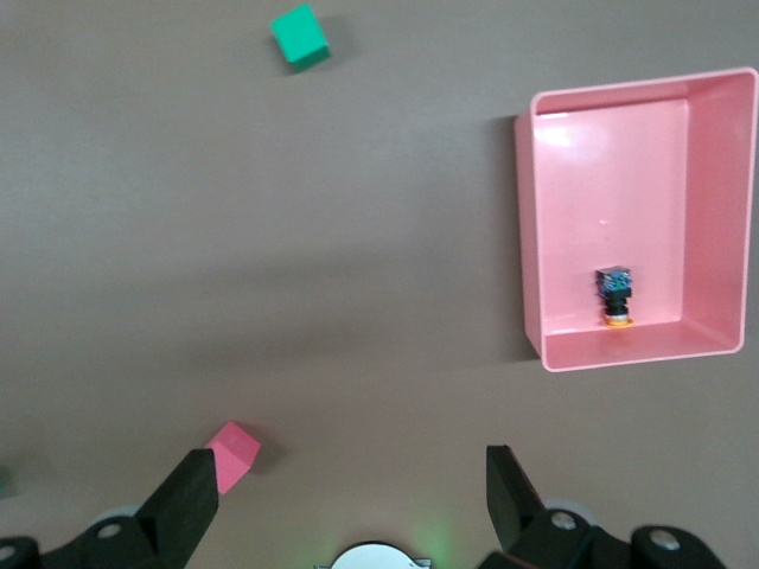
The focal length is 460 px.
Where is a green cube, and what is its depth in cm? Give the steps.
Location: (304, 46)
Edges: (281, 48), (321, 28)
Size in pixels = √((321 - 281)² + (48 - 28)²) = 45 px
Real size ≈ 5.1 cm
Depth = focal length × real size / size in pixels = 460 × 5.1 / 45 = 52.1 cm
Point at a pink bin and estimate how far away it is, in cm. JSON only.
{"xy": [636, 171], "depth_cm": 60.1}
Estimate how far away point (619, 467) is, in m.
0.695
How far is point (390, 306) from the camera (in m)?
0.643
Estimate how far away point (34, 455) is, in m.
0.694
